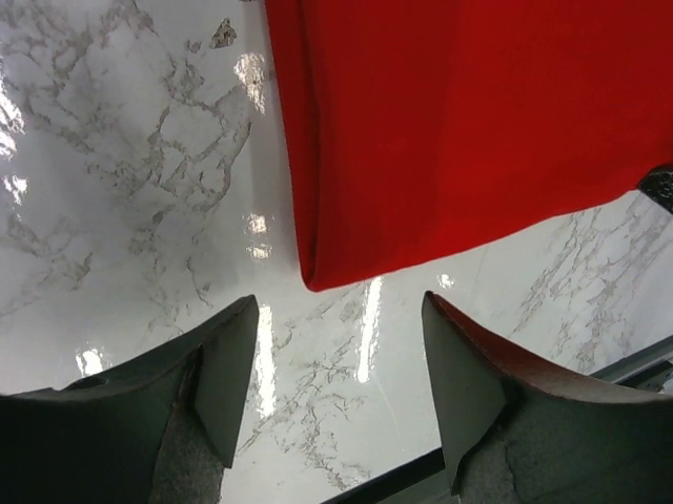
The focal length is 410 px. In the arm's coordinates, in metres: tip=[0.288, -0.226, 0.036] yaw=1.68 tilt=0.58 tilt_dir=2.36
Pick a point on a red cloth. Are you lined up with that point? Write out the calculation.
Red cloth: at (452, 123)
Spot straight below the gripper: (313, 276)
Error right in the image ≈ 0.060 m
Error up in the image ≈ 0.055 m
Image right, in the arm's axes = (cos(yaw), sin(yaw)) = (cos(1.68), sin(1.68)) = (-0.109, 0.994)
Image up, in the arm's axes = (-sin(yaw), cos(yaw)) = (-0.994, -0.109)
Move = error right × image right + error up × image up = 0.060 × (-0.109, 0.994) + 0.055 × (-0.994, -0.109) = (-0.061, 0.054) m
Goal = tip + move = (0.288, -0.226) + (-0.061, 0.054) = (0.227, -0.172) m
Length of the move = √((-0.061)² + 0.054²) = 0.081 m
Lined up (within 0.02 m)? 0.081 ≥ 0.02, so no
